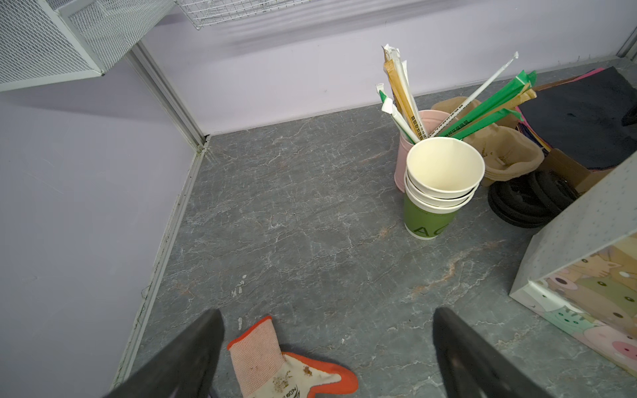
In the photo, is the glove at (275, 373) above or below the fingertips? In the photo, the glove at (275, 373) is below the fingertips.
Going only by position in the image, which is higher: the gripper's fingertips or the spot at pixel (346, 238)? In the image, the spot at pixel (346, 238) appears higher than the gripper's fingertips.
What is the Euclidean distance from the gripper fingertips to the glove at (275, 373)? The glove at (275, 373) is 25.8 cm away.
